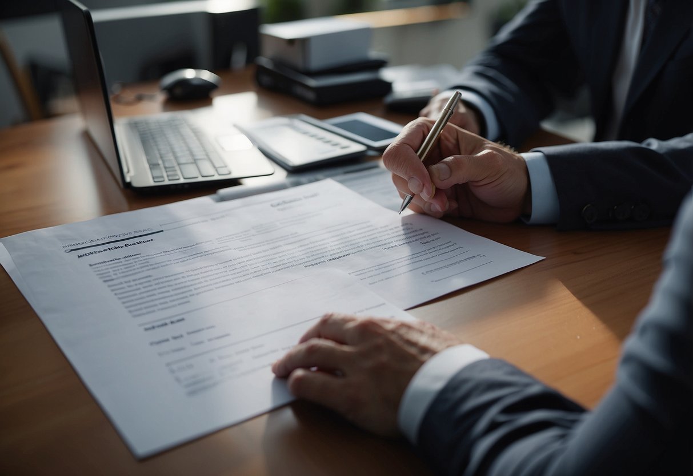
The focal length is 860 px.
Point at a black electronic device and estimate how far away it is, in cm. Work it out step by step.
Pixel: (320, 82)
Edges: (255, 75), (389, 90)
Apparent size = √((389 - 255)² + (90 - 75)²) = 135 px
Real size ≈ 19.4 cm
Distance from the camera = focal length × real size / apparent size = 860 × 19.4 / 135 = 123.6 cm
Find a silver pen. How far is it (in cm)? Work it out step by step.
Pixel: (433, 137)
Edges: (399, 211), (456, 91)
Apparent size = √((456 - 399)² + (211 - 91)²) = 133 px
Real size ≈ 13.2 cm
Distance from the camera = focal length × real size / apparent size = 860 × 13.2 / 133 = 85.4 cm
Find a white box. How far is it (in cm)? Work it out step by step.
Pixel: (315, 43)
Edges: (261, 43), (369, 42)
Apparent size = √((369 - 261)² + (43 - 42)²) = 108 px
Real size ≈ 15.8 cm
Distance from the camera = focal length × real size / apparent size = 860 × 15.8 / 108 = 125.8 cm
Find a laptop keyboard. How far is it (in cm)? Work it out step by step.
Pixel: (177, 150)
Edges: (131, 123), (228, 175)
Apparent size = √((228 - 131)² + (175 - 123)²) = 110 px
Real size ≈ 12.8 cm
Distance from the camera = focal length × real size / apparent size = 860 × 12.8 / 110 = 100.1 cm
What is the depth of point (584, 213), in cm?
83.5
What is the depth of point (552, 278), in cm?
76.1
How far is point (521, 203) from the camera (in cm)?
84.9
